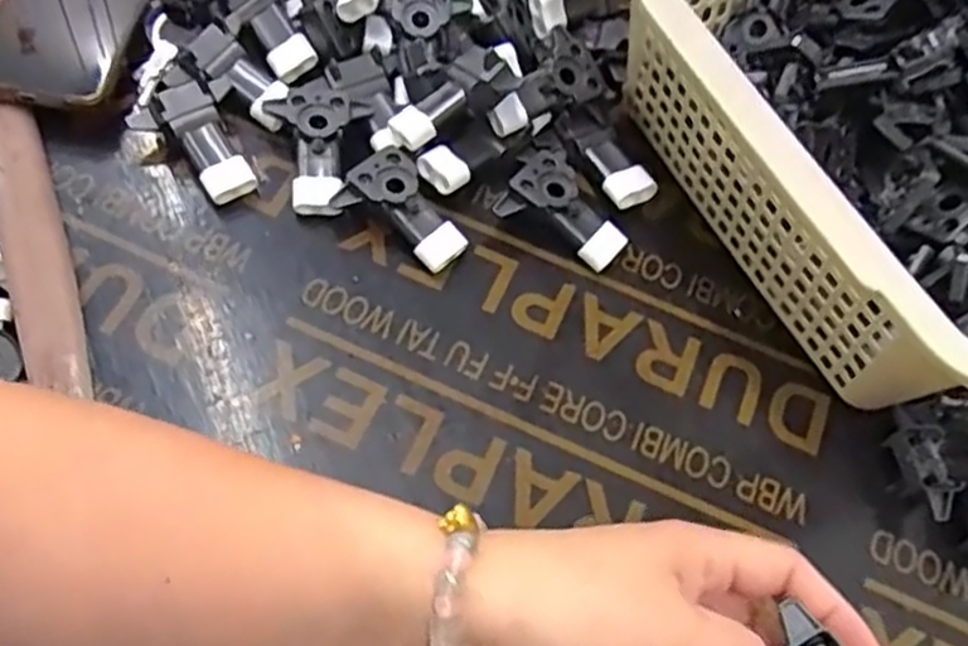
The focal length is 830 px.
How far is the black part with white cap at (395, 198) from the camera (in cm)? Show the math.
Endpoints: (348, 171), (465, 250)
Real size: about 7.4 cm
Size in the image = sqrt((465 - 348)^2 + (250 - 171)^2) = 141 px
Depth = focal length * real size / size in the image = 830 * 7.4 / 141 = 43.6 cm
